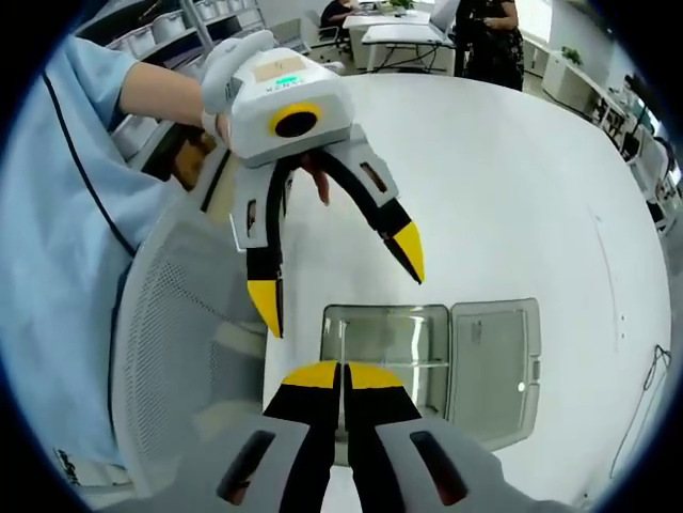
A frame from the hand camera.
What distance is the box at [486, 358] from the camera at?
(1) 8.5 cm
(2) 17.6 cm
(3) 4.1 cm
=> (2)
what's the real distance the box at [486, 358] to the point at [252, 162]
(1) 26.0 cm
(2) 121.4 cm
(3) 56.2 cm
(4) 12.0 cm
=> (1)
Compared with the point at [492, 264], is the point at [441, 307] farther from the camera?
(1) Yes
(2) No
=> (2)
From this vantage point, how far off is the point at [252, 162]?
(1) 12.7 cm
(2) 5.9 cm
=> (1)
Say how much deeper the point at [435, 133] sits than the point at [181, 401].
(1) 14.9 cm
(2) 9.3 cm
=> (1)
